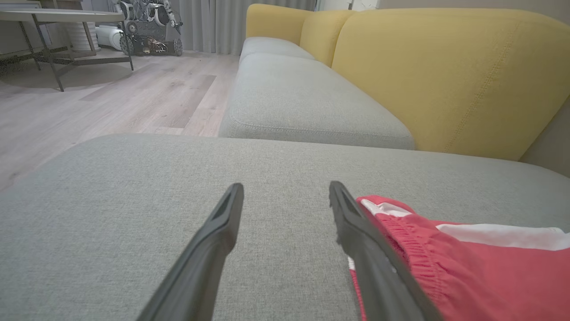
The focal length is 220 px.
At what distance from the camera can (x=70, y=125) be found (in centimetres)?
105.3

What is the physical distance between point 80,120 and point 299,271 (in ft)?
4.842

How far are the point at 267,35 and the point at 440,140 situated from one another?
2.469 metres

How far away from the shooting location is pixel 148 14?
255.0cm

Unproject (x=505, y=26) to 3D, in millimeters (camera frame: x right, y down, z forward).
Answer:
(503, -325, 459)

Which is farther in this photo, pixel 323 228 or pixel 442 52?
pixel 442 52

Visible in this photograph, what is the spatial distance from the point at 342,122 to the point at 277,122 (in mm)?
178

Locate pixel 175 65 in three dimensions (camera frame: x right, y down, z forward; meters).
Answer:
(-1.189, -1.135, 2.328)

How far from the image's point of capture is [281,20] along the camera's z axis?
93.96 inches

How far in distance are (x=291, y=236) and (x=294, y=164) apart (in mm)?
136

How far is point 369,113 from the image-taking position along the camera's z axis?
2.111 ft

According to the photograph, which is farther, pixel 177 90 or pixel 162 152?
pixel 177 90

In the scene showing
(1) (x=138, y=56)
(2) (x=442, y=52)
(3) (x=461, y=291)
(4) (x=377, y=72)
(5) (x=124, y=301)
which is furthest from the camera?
(1) (x=138, y=56)

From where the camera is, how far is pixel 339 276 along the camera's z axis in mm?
189

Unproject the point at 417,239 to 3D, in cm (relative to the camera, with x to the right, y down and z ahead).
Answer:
(9.5, 5.0, 15.4)

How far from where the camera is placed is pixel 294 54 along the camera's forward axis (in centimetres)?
156.6

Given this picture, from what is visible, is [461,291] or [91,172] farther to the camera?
[91,172]

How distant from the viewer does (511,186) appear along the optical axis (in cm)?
35.5

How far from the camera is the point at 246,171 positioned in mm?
302

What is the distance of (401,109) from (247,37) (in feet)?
7.818

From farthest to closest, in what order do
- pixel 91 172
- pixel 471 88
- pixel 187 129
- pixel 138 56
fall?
pixel 138 56
pixel 187 129
pixel 471 88
pixel 91 172

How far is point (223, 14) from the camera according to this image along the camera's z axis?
3.015m

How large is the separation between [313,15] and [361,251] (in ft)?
8.010
